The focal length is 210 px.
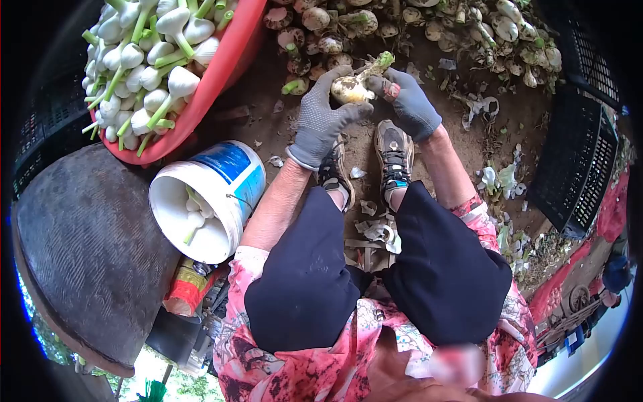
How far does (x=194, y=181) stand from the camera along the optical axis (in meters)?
0.34

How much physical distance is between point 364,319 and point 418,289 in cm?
6.8

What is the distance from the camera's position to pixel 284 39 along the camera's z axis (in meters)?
0.29

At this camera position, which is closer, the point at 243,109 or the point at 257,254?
the point at 257,254

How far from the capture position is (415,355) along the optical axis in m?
0.14

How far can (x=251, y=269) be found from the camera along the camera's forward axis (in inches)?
10.48

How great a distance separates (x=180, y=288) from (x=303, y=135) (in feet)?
2.04

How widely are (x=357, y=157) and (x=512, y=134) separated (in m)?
0.49

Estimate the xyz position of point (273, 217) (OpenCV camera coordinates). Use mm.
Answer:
(-81, 11, 312)

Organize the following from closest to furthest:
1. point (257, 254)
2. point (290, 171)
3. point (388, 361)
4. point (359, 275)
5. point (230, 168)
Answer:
point (388, 361)
point (290, 171)
point (257, 254)
point (230, 168)
point (359, 275)

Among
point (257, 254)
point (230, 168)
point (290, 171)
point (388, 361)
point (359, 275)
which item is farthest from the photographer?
point (359, 275)

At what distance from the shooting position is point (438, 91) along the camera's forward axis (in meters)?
0.39

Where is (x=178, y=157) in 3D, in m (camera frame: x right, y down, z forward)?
(-0.429, -0.151, 0.475)

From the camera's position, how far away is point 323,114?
0.803 ft

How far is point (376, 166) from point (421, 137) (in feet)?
0.87

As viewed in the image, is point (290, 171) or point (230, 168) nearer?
point (290, 171)

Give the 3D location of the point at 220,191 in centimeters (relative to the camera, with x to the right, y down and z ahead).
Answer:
(-20.8, -3.7, 36.8)

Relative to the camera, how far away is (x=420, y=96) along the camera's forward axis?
0.23 m

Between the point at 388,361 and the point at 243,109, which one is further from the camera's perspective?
the point at 243,109

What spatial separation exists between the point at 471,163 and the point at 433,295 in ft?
1.62

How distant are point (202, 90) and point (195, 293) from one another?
604 mm

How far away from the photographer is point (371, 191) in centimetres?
56.8

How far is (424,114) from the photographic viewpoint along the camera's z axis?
0.23 metres
